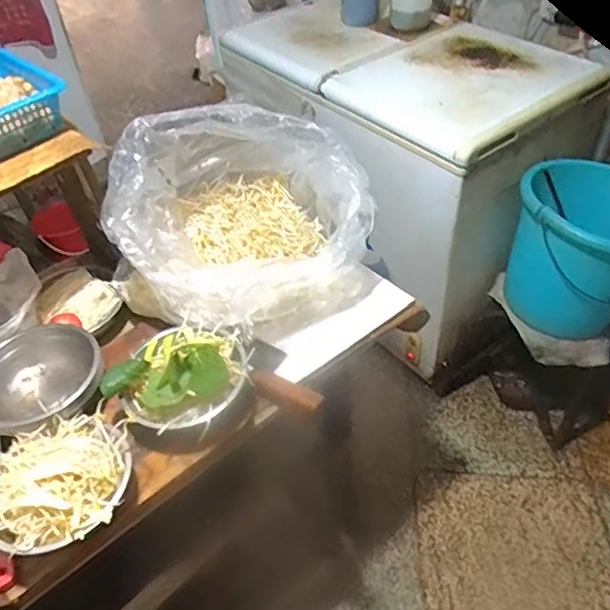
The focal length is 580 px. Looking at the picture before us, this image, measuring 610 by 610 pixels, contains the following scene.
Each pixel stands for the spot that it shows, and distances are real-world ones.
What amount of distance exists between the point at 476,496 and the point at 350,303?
81.7 centimetres

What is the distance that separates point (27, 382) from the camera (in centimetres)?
90.0

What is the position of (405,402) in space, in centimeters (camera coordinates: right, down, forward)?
(29.6, 28.7, 171.7)

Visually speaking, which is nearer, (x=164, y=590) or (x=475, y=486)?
(x=164, y=590)

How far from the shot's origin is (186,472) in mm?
809

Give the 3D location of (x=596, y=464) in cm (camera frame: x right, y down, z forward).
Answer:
(79.3, 43.3, 158.2)

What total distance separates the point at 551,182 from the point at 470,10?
77.8cm

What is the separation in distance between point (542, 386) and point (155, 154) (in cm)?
133.1

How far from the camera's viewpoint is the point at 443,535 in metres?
1.464

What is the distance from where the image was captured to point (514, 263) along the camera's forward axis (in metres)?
1.430

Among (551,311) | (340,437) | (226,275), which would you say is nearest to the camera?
(226,275)

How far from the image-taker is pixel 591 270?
4.194ft

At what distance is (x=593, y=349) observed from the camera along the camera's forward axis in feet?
4.608

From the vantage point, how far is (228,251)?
3.442ft

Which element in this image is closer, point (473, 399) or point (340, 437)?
point (340, 437)

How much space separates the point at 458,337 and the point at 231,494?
0.917 m

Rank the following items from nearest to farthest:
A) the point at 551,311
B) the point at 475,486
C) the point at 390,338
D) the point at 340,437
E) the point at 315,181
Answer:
1. the point at 315,181
2. the point at 340,437
3. the point at 551,311
4. the point at 475,486
5. the point at 390,338

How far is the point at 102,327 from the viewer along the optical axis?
992 mm

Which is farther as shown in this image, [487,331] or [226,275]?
[487,331]

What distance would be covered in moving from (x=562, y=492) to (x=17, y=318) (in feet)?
4.501

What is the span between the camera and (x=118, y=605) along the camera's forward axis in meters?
0.893

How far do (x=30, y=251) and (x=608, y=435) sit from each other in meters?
2.102

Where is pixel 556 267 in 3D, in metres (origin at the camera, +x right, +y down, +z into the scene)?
(0.568, -0.084, 1.309)
